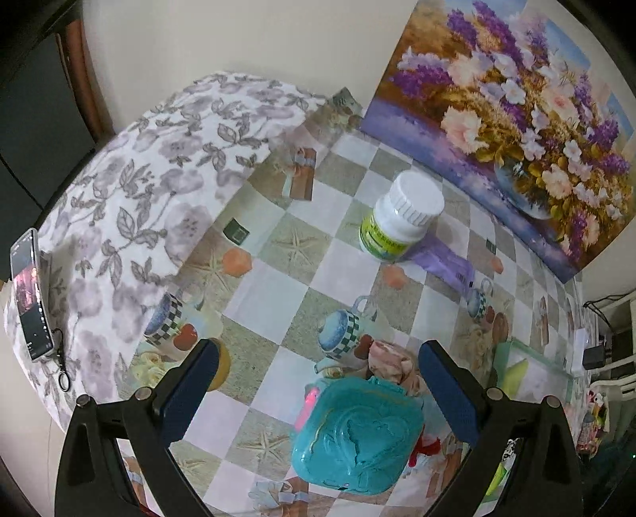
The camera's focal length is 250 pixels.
<question>Quick one: the teal plastic case at (357,433) or the white-capped bottle at (402,216), which is farther out from the camera?</question>
<answer>the white-capped bottle</answer>
<question>Estimate how far from the lens the crumpled floral fabric at (393,360) is. [centimetres]</question>
<answer>Depth: 21.7 cm.</answer>
<question>How far away from the viewer does the checkered tablecloth at (278,278) sit, in centimetres?</question>
<answer>That's 24.6 cm.</answer>
